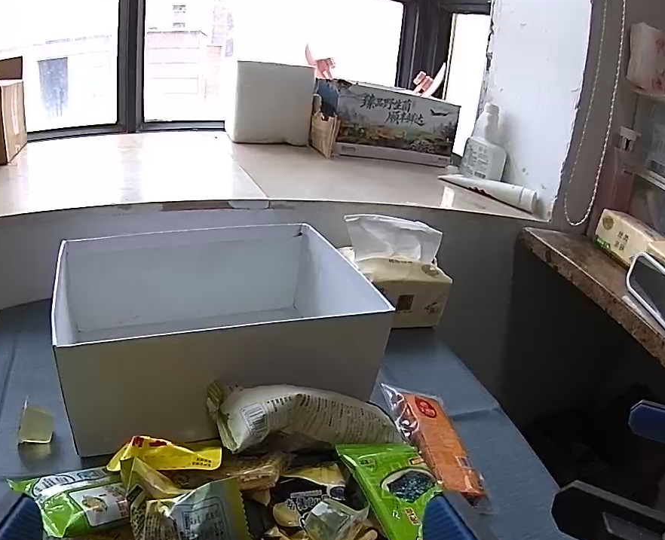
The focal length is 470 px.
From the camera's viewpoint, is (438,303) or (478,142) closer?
(438,303)

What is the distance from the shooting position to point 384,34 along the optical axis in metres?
1.153

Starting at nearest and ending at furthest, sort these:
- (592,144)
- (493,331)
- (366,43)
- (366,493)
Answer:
(366,493) → (592,144) → (493,331) → (366,43)

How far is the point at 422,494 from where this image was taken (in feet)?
1.070

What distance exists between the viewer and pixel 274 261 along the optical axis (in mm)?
567

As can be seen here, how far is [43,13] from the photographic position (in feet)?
2.620

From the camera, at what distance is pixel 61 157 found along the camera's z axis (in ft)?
2.430

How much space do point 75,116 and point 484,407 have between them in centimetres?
103.7

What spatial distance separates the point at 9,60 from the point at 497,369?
1284 mm

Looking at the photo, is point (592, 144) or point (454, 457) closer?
point (454, 457)

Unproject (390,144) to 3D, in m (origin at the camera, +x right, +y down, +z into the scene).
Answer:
(0.131, -0.273, 0.981)

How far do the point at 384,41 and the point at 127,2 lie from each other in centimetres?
65.5

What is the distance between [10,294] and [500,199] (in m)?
0.853

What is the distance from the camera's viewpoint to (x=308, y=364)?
0.394 m

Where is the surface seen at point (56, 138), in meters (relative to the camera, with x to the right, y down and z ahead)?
(-0.601, -0.331, 0.897)

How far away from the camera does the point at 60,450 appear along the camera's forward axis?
330 mm

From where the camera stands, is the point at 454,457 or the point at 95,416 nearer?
the point at 95,416

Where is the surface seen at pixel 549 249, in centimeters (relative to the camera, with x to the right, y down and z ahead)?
(37.3, -4.9, 73.6)

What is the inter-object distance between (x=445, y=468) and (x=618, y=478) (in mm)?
1088

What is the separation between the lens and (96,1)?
843 mm

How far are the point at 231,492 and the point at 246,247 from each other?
35.4cm

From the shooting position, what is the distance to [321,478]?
0.324 metres

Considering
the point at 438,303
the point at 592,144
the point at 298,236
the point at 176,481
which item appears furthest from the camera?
the point at 592,144
